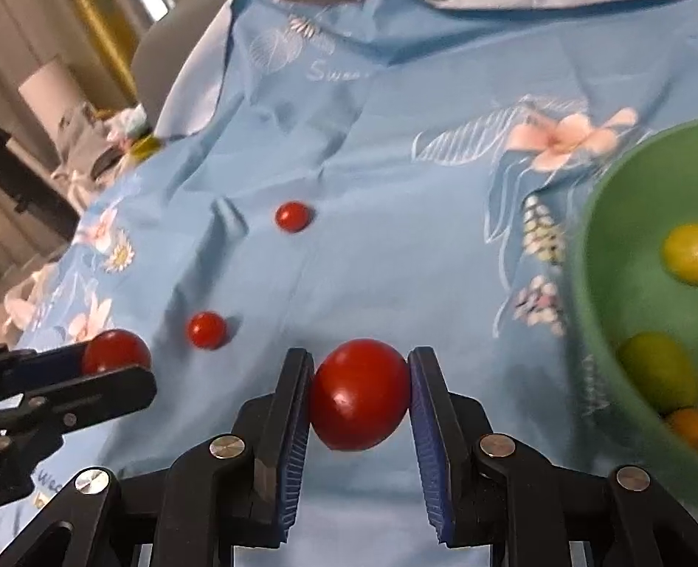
Is pixel (x=243, y=500) at a shallower depth than pixel (x=612, y=106)? Return a boolean.
true
Identify whichever of pixel (x=300, y=420) and pixel (x=443, y=301) lies farther from the camera. Reply in plain English.
Of pixel (x=300, y=420) and pixel (x=443, y=301), the one with the larger depth is pixel (x=443, y=301).
does pixel (x=571, y=209) sit further than 40 centimetres away from the lens
Return a boolean.
false
